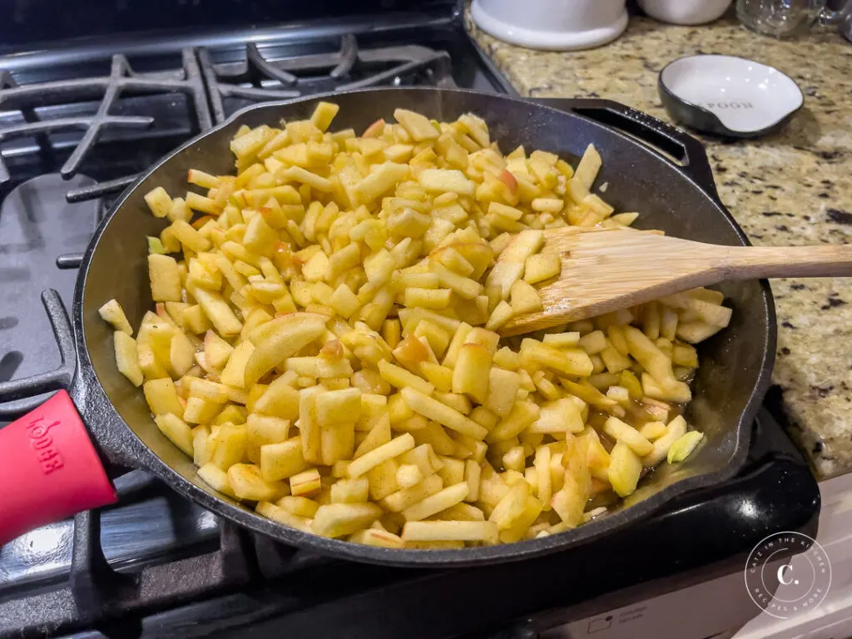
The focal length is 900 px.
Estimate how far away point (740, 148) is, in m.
0.594
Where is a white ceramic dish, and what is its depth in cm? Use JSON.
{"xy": [729, 95], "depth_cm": 63.7}
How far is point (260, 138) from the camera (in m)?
0.514
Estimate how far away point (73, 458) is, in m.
0.376
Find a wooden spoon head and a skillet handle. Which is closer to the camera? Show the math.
Wooden spoon head: at (613, 273), depth ~ 45.6 cm
Skillet handle: at (646, 134), depth ~ 53.2 cm
Comparison: 45.6 < 53.2
Closer: wooden spoon head
